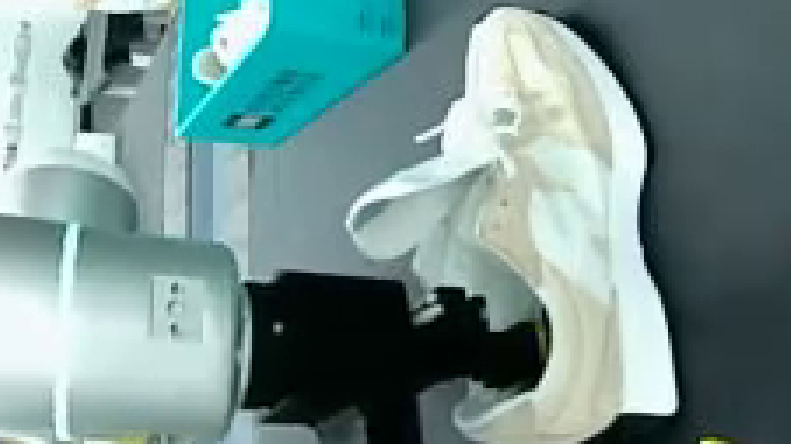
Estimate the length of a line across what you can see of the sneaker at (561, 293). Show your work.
Real span ≈ 20.6 cm
Edges: (455, 106), (627, 410)
Span in the image = sqrt((627 - 455)^2 + (410 - 106)^2) = 349 px
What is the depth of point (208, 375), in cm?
29.0
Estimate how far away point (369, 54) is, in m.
0.689
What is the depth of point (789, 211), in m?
0.344
